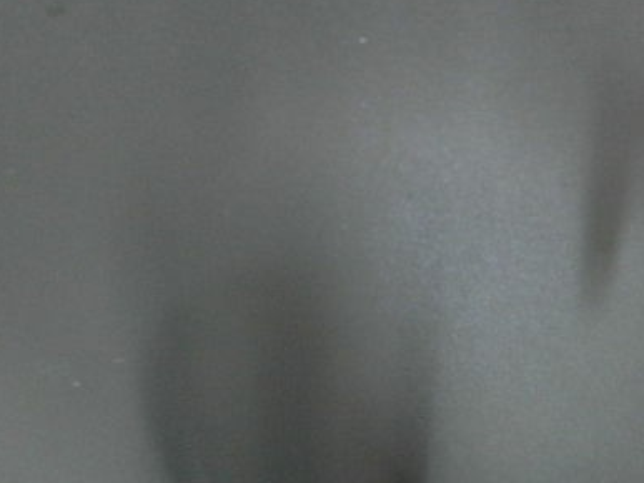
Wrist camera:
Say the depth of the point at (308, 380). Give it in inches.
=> 8.2 in
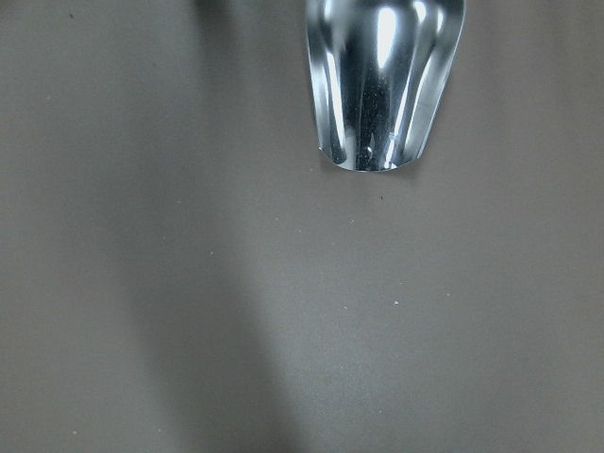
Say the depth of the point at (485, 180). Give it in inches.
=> 12.5 in
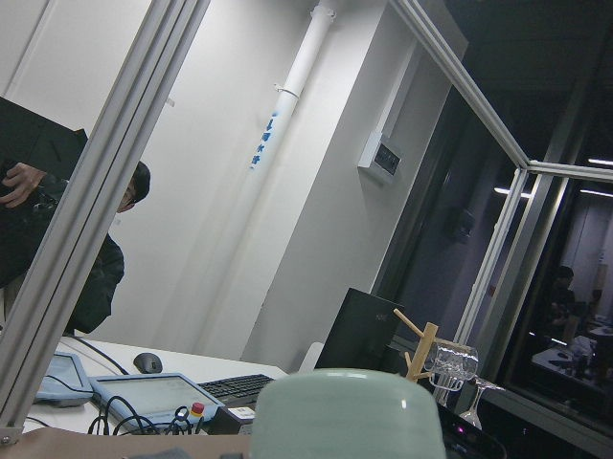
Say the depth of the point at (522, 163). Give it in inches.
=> 54.5 in
